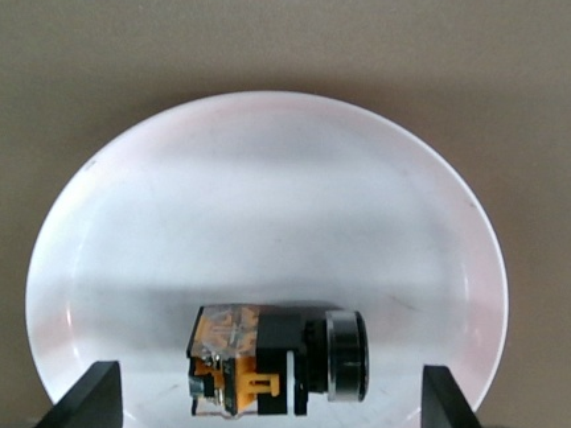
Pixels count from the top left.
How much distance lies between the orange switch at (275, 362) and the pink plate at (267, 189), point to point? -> 64 mm
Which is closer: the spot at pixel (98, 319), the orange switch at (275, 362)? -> the orange switch at (275, 362)
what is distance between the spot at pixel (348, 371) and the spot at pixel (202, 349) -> 54 mm
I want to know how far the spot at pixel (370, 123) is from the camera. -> 177 mm
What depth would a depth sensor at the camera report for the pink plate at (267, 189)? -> 199 mm
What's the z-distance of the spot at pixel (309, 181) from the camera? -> 198 mm
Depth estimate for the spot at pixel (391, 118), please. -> 192 mm
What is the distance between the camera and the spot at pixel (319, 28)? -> 182 mm
